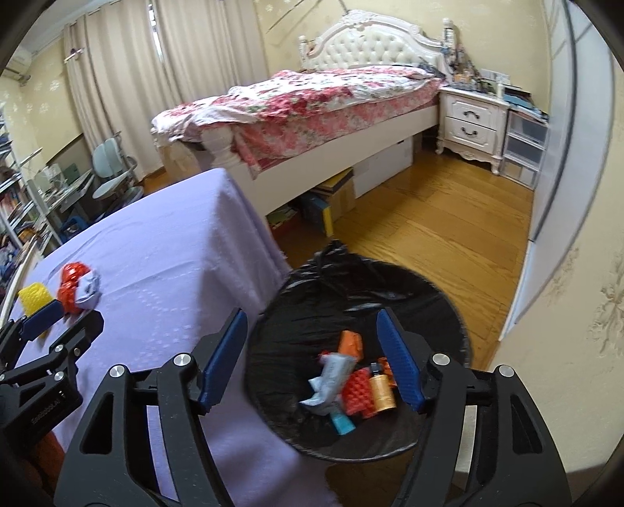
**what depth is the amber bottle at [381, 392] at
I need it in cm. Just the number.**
25.1

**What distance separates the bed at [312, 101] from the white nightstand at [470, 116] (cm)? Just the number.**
125.8

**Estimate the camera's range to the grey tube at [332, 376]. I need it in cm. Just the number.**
27.0

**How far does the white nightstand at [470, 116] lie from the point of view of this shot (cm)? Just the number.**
120.5

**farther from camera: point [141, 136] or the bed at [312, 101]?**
point [141, 136]

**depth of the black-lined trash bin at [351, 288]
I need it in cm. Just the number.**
35.8

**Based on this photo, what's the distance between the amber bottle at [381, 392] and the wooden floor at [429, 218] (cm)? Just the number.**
103.0

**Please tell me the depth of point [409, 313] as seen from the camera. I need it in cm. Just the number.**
30.3

